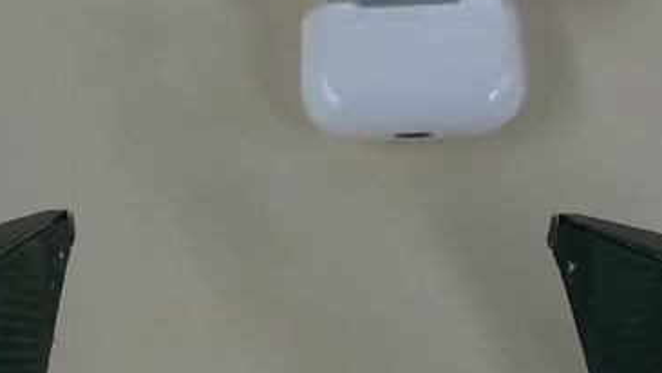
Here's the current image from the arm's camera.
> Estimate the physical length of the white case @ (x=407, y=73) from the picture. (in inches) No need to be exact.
approx. 2 inches
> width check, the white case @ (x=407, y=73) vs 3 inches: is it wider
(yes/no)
no
